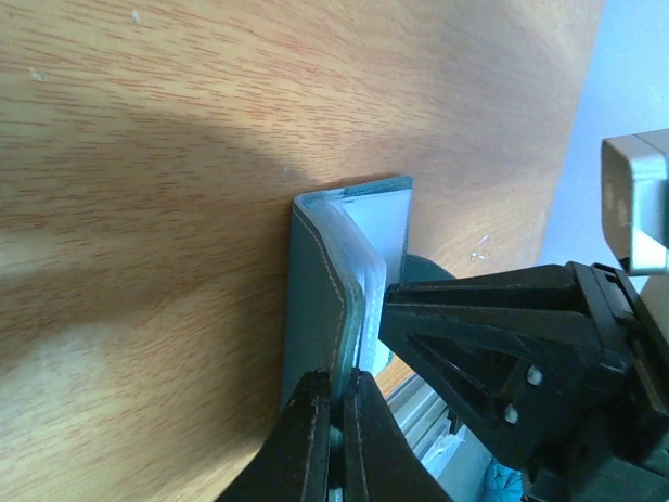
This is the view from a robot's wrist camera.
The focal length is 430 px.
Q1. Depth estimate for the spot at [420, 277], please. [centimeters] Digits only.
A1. 20.8

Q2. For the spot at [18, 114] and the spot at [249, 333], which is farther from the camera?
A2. spot at [249, 333]

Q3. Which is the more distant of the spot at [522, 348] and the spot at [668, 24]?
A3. spot at [668, 24]

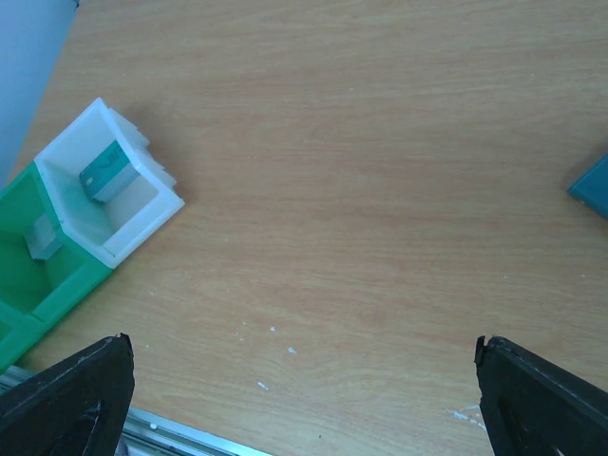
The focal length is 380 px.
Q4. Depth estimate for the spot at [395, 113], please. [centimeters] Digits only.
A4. 41.0

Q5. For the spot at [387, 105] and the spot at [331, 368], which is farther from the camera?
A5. spot at [387, 105]

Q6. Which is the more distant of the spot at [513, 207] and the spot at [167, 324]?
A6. spot at [167, 324]

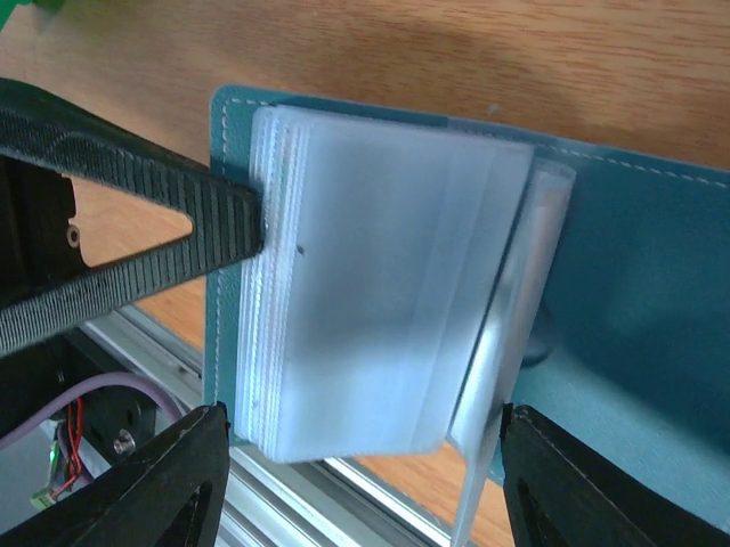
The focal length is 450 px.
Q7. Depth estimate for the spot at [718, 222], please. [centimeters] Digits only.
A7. 10.1

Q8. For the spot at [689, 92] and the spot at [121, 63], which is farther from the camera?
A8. spot at [121, 63]

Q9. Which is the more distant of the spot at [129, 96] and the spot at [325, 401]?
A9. spot at [129, 96]

